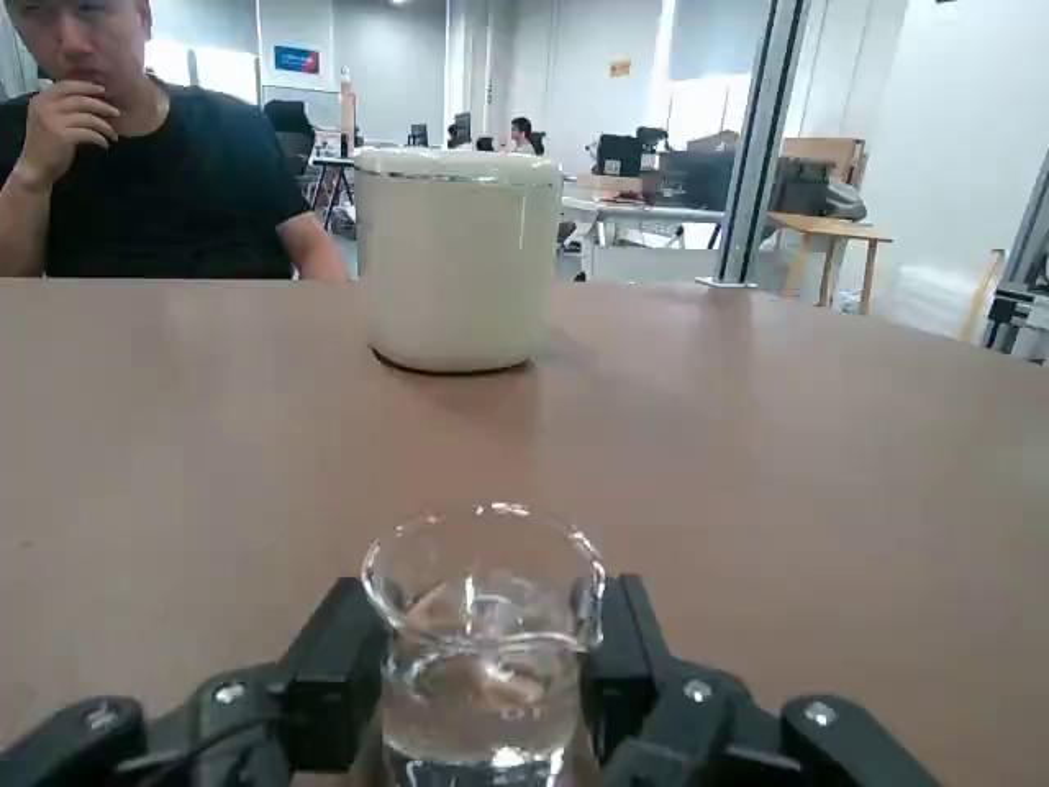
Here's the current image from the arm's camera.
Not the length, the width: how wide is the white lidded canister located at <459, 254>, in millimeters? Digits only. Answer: 129
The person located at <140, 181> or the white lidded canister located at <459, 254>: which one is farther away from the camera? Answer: person
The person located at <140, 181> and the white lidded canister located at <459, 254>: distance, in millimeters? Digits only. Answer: 896
